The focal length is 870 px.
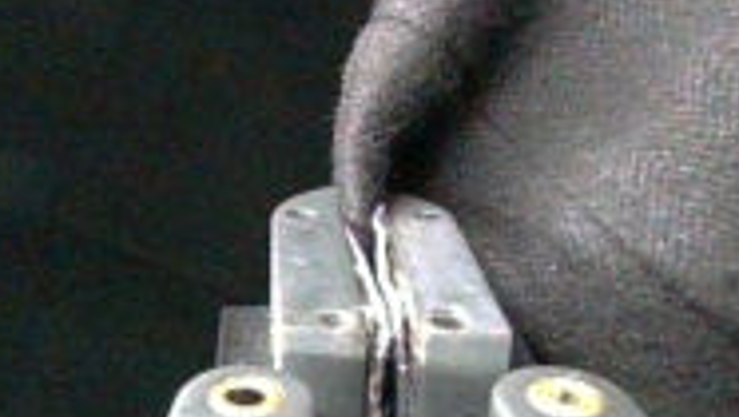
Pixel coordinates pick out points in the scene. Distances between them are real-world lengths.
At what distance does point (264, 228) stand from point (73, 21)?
40.4 centimetres

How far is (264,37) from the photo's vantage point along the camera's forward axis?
1.215 meters

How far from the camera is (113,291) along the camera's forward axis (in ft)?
3.952

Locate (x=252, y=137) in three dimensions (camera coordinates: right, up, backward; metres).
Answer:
(-0.172, 0.104, -1.242)

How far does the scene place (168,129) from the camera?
46.68 inches

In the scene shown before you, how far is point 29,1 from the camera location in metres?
1.064

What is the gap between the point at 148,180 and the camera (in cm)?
118.9

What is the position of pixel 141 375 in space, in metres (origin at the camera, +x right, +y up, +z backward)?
(-0.339, -0.247, -1.253)

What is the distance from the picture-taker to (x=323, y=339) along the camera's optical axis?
8.4cm

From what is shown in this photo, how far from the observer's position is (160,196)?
1203mm

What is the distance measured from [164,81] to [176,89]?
2.0 centimetres

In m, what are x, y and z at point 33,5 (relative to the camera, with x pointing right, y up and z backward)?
(-0.431, 0.260, -1.068)

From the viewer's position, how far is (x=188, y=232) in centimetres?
123.3

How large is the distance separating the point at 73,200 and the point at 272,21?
0.374 metres

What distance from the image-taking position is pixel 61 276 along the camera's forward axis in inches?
45.93
